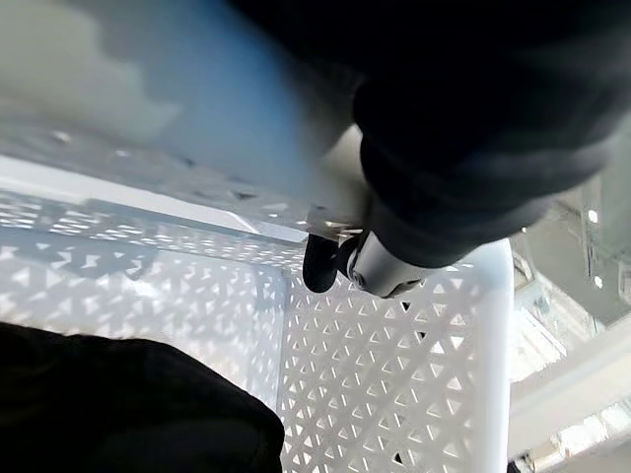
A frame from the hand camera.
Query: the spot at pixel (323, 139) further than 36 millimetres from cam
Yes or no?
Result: yes
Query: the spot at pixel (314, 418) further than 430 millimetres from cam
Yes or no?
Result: no
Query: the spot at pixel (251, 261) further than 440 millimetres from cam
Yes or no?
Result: no
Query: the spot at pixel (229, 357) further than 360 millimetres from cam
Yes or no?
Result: no
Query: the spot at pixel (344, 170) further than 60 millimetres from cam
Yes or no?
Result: yes
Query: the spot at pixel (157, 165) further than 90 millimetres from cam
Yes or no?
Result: no
